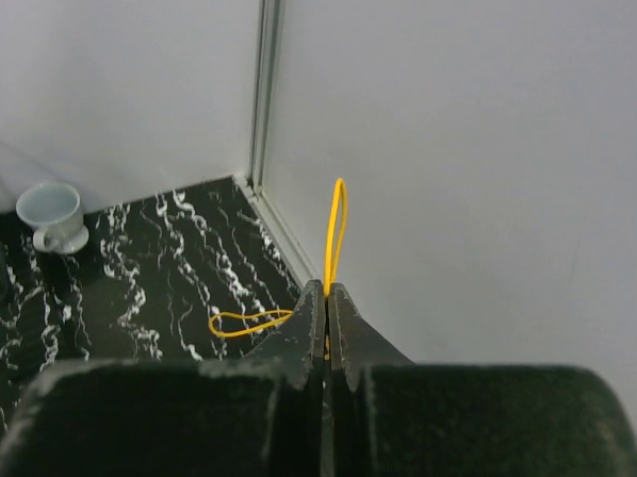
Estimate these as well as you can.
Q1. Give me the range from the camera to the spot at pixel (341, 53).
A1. 21.0 in

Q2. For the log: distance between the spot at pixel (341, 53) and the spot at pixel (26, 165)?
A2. 19.7 in

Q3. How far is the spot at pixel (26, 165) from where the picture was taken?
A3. 25.2 in

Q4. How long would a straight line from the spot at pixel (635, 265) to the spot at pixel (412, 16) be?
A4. 12.1 in

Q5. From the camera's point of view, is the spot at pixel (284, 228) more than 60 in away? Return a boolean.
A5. false

